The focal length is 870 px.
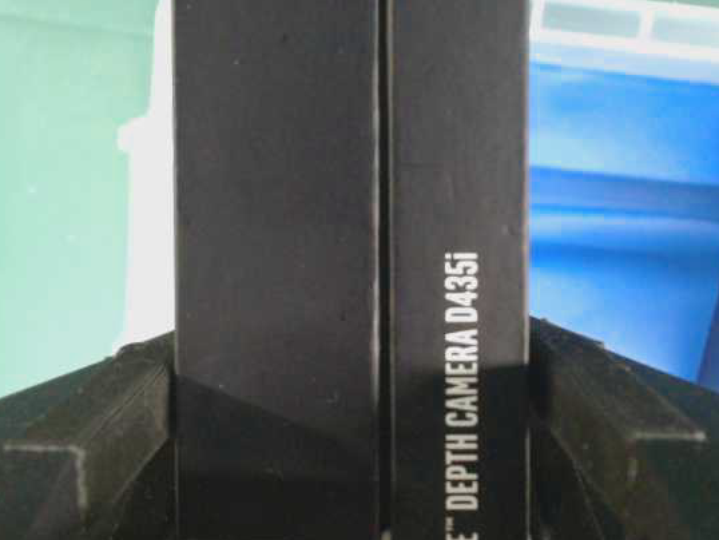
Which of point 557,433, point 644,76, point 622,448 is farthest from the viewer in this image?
point 644,76

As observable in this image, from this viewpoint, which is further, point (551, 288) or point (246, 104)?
point (551, 288)

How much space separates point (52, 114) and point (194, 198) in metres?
0.367

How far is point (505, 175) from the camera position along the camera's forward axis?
0.412 ft

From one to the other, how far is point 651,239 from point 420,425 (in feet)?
0.978

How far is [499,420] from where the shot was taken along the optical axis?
123 mm

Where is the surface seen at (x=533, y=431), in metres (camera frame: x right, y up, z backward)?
(0.027, -0.025, -0.133)

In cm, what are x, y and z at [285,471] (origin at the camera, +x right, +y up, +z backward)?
(-1.1, -2.9, -12.6)

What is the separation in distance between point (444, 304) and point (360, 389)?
17 millimetres

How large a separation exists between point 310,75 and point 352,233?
23 mm

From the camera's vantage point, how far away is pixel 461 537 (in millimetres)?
124

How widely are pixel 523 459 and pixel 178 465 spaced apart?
4.9 cm

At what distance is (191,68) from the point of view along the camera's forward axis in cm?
12.3

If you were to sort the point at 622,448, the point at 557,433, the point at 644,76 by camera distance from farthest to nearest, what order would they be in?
the point at 644,76, the point at 557,433, the point at 622,448

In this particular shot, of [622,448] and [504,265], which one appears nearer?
[622,448]

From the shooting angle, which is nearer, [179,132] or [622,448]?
[622,448]

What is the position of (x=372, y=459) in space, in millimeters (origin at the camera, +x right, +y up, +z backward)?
(2, -27, -124)

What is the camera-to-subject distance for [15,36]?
45.3 cm

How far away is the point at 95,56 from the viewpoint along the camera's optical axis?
0.448 meters

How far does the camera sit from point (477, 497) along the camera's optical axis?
0.405 feet

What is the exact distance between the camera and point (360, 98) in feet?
0.410

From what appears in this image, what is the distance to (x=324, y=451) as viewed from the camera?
125 millimetres
